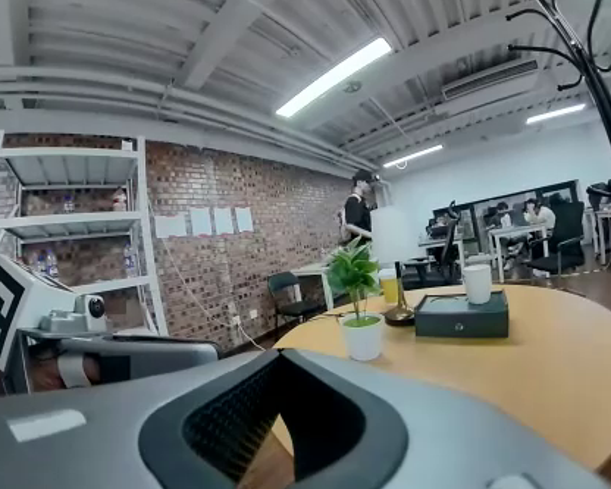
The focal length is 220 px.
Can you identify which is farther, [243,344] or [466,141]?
[466,141]

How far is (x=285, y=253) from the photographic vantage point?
3.15m

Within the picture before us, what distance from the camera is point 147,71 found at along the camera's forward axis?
1.53 meters

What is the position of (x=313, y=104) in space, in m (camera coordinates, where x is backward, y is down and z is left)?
(-2.793, -1.927, -0.145)

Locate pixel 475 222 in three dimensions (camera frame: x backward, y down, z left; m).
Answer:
(-4.818, -0.511, -4.138)

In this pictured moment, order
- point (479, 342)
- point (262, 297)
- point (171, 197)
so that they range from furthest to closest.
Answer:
point (262, 297)
point (171, 197)
point (479, 342)

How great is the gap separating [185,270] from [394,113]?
3.95 meters

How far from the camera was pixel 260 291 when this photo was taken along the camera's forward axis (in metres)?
2.73

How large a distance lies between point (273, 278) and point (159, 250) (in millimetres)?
1333

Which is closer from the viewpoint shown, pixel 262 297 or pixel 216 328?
pixel 216 328

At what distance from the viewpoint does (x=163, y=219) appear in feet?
6.36

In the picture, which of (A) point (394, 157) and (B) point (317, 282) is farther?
(A) point (394, 157)

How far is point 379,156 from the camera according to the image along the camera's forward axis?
5.39 m

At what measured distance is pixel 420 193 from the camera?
5293 millimetres

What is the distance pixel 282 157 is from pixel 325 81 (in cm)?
175.2

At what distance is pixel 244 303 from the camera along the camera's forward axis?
252.8 cm

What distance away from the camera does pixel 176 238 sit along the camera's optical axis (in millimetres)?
2024

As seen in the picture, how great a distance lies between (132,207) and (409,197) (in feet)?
18.86

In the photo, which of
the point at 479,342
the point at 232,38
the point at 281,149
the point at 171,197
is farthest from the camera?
the point at 281,149

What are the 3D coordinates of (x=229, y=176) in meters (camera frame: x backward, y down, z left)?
(-2.601, -0.846, 0.932)

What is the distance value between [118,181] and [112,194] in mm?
149

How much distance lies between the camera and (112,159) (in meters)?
1.16

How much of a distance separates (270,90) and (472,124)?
468.8cm
